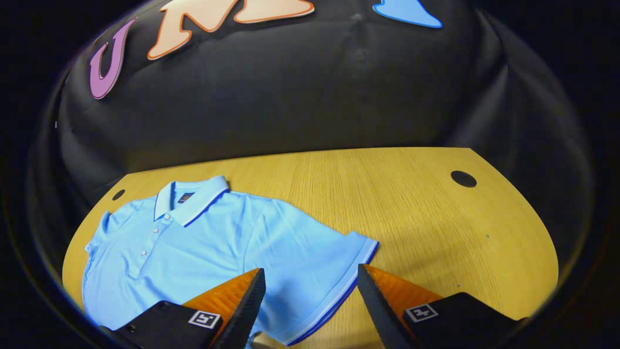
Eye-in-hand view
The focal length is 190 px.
- Please verify whether the lens is less than 30 cm from the spot at (x=239, y=261). Reply YES or NO.
- YES
- What's the camera's distance to the spot at (x=412, y=259)? Round it.
- 17 cm
- What's the distance from my viewpoint to the spot at (x=199, y=248)? Round it.
- 19 cm
